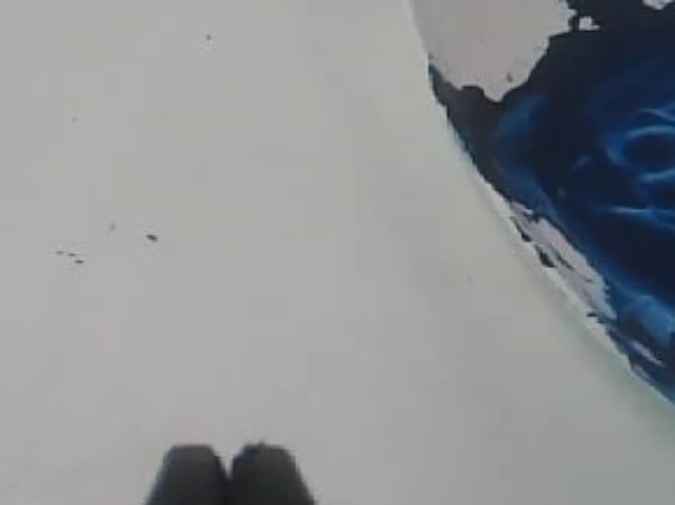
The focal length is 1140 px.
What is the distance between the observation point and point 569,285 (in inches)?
11.93

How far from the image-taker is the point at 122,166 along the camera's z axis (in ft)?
1.135

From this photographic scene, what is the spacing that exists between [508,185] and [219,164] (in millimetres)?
86

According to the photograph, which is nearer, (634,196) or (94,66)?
(634,196)

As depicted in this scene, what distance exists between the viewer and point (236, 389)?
29.0 cm

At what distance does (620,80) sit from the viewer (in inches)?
15.16

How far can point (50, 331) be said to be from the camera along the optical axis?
0.976 feet

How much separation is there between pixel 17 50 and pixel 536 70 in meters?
0.175

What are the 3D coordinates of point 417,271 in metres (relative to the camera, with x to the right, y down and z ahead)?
(0.022, 0.005, 0.325)

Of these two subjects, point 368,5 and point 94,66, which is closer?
point 94,66

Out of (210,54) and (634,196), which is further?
(210,54)

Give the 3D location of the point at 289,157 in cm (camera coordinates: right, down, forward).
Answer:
(-1.5, -3.0, 35.5)

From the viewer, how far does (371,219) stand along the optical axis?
1.109ft

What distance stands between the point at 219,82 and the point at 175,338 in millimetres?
112

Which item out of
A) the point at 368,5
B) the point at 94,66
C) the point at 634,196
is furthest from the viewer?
the point at 368,5

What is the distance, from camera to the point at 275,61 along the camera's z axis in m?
0.389

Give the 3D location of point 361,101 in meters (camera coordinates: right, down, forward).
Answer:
(0.008, -0.050, 0.378)

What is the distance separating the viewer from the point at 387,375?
29.7 cm

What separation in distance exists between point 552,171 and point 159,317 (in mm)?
127

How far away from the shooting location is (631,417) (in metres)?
0.296

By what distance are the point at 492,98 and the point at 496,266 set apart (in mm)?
67

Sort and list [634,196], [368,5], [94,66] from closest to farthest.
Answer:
[634,196]
[94,66]
[368,5]
